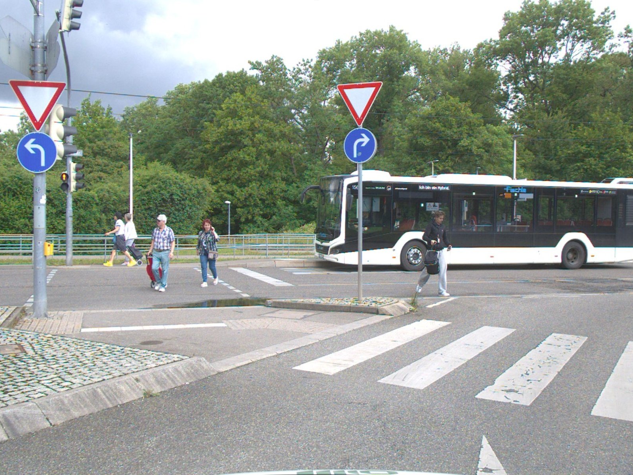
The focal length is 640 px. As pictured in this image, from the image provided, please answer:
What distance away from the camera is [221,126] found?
218 ft

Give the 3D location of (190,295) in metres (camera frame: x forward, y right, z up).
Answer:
(13.35, -2.64, -1.16)

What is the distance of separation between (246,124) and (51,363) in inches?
2229

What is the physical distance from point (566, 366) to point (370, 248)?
1296 cm

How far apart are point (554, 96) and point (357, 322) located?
7652 centimetres

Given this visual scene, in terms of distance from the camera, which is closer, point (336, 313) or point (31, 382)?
point (31, 382)

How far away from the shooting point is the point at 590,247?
2221 centimetres

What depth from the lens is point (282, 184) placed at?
6292 centimetres

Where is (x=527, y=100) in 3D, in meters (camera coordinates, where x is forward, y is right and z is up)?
(76.65, 25.37, 15.68)

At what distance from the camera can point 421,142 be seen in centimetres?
4714

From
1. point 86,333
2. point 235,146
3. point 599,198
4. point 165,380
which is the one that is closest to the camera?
point 165,380

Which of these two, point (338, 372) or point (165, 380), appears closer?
point (165, 380)

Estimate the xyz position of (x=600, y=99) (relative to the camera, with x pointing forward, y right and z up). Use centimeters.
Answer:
(7492, 3332, 1538)

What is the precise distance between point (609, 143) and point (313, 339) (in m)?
53.2

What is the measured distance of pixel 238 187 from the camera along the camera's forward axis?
202 ft

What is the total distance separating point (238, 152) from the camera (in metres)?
61.5

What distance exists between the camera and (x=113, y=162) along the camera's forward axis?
58.3 metres

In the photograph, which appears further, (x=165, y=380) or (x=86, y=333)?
(x=86, y=333)

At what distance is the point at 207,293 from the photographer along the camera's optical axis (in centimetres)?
1376

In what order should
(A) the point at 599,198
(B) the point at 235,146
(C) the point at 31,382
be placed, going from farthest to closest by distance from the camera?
1. (B) the point at 235,146
2. (A) the point at 599,198
3. (C) the point at 31,382

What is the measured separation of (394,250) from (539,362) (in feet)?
42.1

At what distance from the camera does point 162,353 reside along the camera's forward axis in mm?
6805

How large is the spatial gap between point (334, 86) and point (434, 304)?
4.27 m
